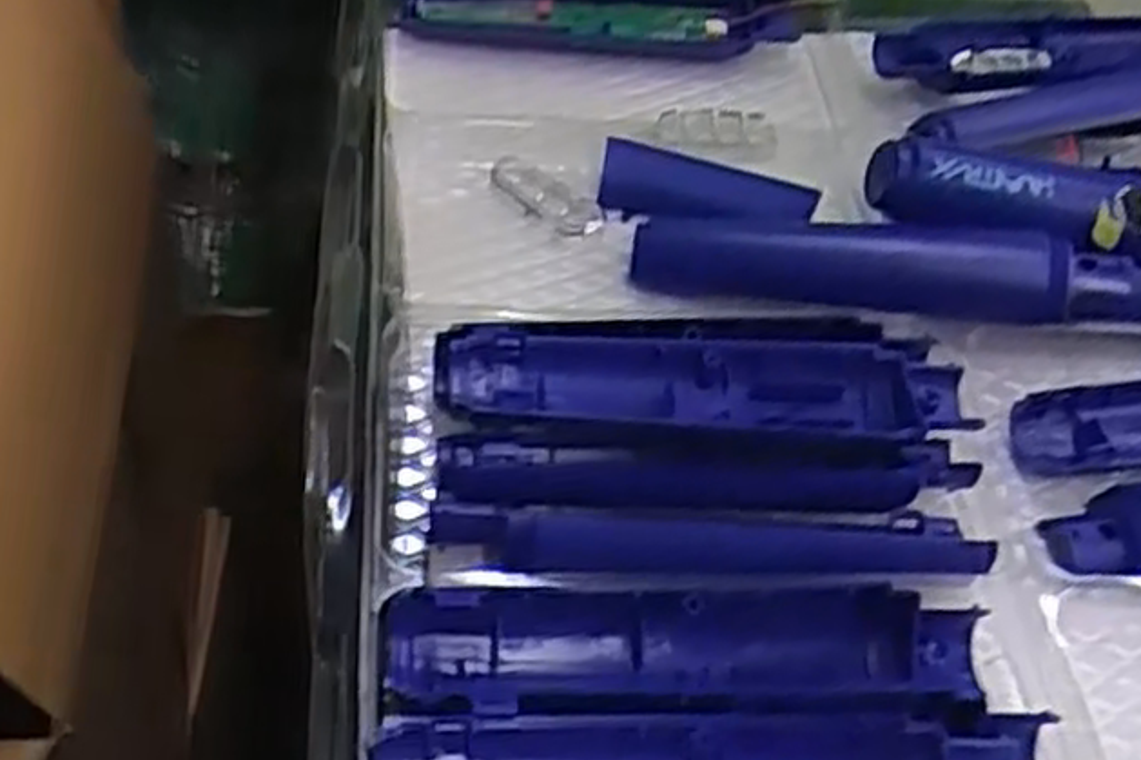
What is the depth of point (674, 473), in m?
0.397
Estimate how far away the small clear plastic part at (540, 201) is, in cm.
49.8
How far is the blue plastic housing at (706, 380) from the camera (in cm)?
41.6
